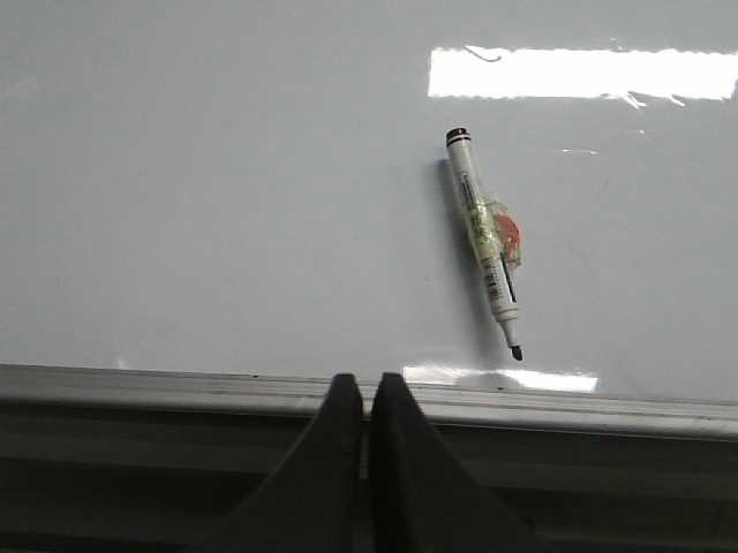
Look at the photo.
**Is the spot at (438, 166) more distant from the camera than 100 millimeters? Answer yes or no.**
yes

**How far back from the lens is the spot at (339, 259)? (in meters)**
0.337

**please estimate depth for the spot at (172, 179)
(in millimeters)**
349

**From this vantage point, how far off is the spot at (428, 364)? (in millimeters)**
322

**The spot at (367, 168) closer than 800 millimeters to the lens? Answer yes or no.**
yes

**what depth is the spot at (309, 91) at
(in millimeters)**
366

